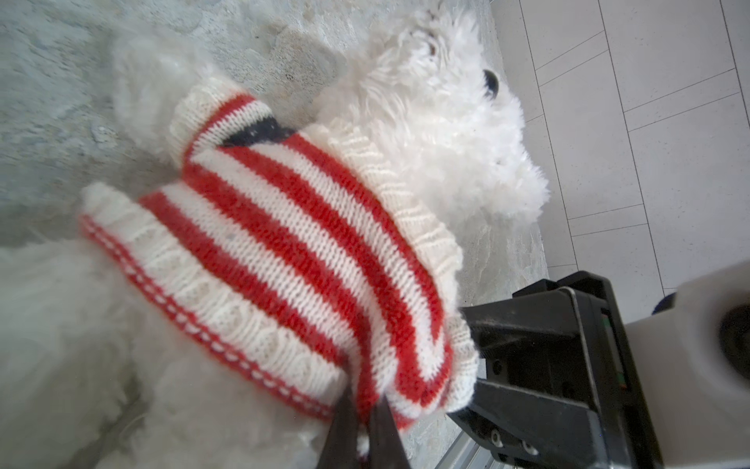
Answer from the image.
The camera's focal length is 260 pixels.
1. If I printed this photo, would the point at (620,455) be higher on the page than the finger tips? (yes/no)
no
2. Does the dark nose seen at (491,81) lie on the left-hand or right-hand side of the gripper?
right
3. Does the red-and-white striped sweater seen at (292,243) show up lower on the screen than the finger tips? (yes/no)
no
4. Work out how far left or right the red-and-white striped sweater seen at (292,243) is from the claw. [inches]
left by 0.8 inches
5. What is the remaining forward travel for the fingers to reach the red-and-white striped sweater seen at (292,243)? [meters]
0.011 meters
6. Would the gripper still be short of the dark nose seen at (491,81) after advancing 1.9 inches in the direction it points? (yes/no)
yes
